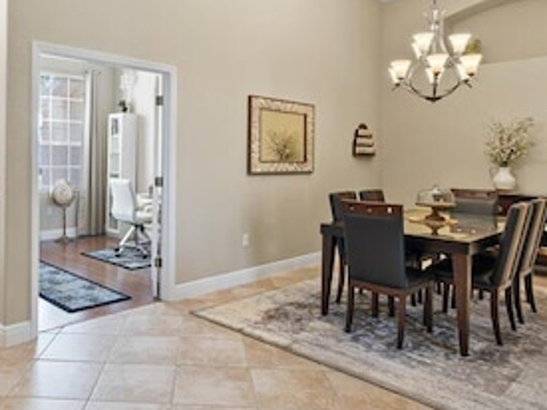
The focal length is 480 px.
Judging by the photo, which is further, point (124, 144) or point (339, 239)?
point (124, 144)

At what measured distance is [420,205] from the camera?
536 centimetres

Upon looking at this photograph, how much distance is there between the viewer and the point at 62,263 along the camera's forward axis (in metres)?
5.31

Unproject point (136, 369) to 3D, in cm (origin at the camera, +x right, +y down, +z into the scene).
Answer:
(-86, 98, 286)

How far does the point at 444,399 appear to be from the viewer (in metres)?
2.88

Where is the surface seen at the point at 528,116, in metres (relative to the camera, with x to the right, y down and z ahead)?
(2.77, -1.06, 6.29)

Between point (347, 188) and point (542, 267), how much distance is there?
217 cm

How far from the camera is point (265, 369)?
3.06 metres

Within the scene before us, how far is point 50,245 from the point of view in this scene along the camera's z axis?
629cm

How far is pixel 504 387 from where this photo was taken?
310 cm

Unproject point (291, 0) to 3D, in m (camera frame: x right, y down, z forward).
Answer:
(0.13, -2.28, 5.36)

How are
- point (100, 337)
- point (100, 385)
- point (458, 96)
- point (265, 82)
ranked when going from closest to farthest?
point (100, 385) < point (100, 337) < point (265, 82) < point (458, 96)

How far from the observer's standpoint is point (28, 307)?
3090 millimetres

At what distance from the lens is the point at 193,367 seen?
2978 millimetres

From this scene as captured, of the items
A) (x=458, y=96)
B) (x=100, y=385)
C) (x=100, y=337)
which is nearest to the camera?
(x=100, y=385)

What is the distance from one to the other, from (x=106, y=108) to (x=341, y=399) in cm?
597

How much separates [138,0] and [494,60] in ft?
15.8

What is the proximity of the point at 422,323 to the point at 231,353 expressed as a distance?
5.17 feet

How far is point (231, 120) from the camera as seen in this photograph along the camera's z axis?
468 centimetres

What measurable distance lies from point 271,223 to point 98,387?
9.79 ft

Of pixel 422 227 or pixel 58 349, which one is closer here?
pixel 58 349

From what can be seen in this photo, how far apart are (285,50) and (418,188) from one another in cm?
282

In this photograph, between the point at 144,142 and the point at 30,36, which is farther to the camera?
the point at 144,142
